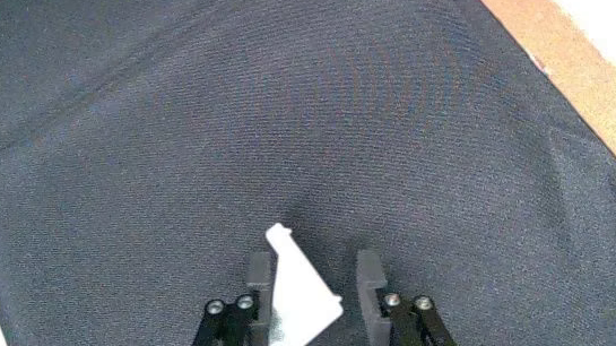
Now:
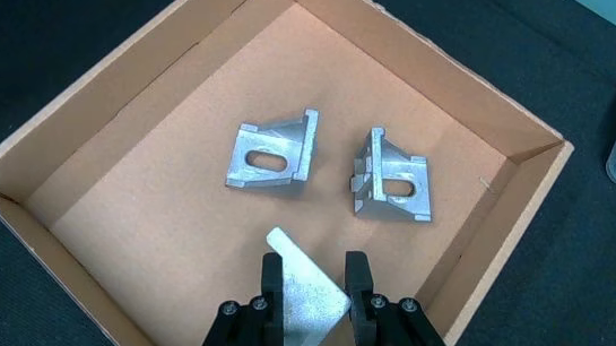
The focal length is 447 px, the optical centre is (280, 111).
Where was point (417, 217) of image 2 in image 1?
out of view
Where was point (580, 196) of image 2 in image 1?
out of view
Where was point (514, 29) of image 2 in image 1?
out of view
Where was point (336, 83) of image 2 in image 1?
out of view
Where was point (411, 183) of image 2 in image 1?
out of view
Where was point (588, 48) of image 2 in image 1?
out of view
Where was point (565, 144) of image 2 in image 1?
out of view
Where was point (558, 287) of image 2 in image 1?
out of view
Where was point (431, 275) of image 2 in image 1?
out of view
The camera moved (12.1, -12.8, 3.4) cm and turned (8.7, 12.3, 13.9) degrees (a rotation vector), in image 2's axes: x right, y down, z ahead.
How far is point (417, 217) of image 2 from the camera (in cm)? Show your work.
Same point in image 1: out of view, so can't triangulate
Depth by eye ≈ 22.6 cm
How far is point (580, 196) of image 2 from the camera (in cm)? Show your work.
Same point in image 1: out of view, so can't triangulate
Depth by eye ≈ 24.7 cm
